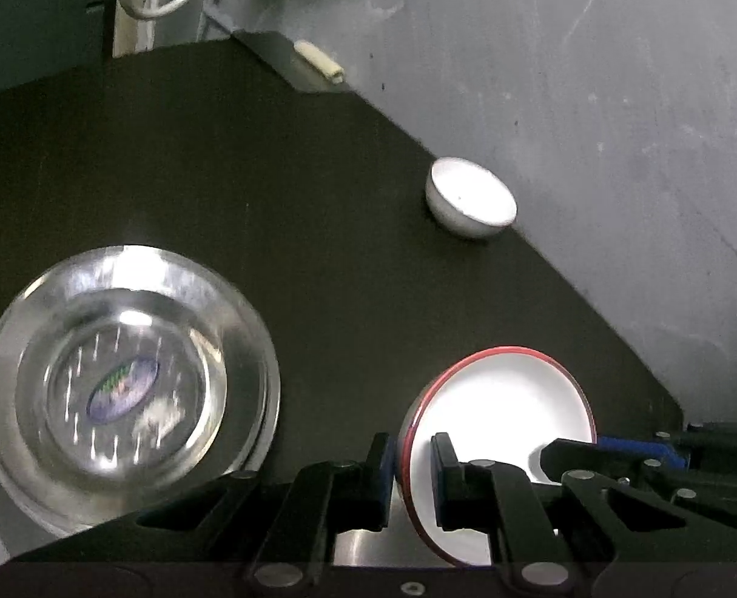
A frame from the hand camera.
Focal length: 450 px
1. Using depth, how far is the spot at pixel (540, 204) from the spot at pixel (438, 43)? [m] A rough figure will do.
0.20 meters
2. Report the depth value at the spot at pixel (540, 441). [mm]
174 millimeters
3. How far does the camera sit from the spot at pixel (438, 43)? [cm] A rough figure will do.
42 centimeters
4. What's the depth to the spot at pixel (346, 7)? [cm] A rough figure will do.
47 centimeters
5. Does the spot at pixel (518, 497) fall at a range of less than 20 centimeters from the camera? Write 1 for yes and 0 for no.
1
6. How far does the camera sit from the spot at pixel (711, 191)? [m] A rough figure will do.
0.29 meters
